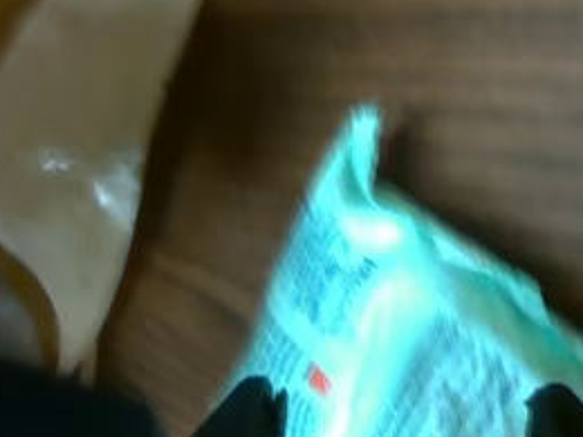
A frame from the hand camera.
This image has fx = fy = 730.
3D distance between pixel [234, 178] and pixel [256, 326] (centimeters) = 4
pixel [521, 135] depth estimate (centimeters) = 14
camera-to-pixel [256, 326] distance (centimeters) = 19
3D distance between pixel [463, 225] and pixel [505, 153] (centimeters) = 2
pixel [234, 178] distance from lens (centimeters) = 19
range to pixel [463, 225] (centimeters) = 15
